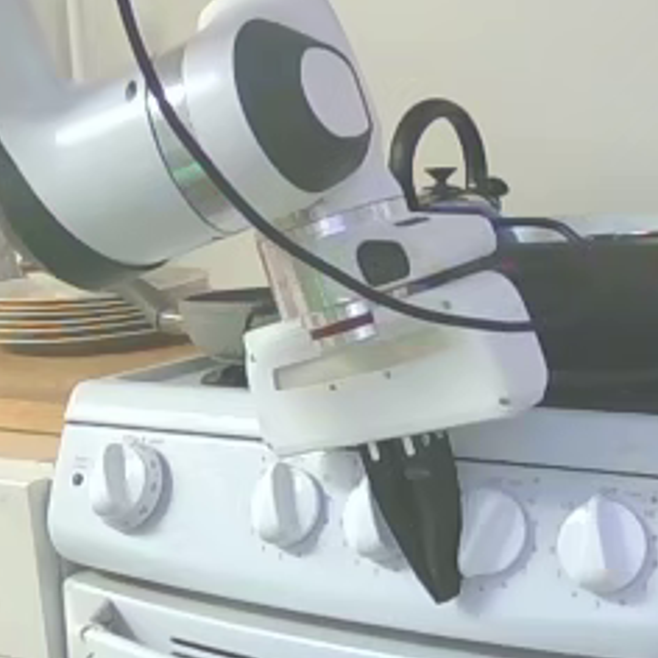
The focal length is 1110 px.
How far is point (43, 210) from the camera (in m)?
0.518
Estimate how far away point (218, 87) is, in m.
0.486
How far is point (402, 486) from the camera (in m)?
0.620
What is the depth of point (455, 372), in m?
0.563
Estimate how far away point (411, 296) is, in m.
0.559
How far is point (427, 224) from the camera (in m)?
0.576
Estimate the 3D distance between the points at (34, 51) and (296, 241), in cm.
15.7
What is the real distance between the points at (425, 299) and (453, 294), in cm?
1.7
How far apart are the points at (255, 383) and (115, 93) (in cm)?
22.0
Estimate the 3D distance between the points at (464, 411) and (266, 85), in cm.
19.3
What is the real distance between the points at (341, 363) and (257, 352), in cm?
6.6
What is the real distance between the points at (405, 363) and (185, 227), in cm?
13.9
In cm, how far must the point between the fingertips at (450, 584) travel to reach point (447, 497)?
5.2
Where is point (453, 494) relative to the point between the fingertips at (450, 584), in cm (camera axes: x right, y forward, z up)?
0.1, -0.8, 5.2
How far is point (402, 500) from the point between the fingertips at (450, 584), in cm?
5.6
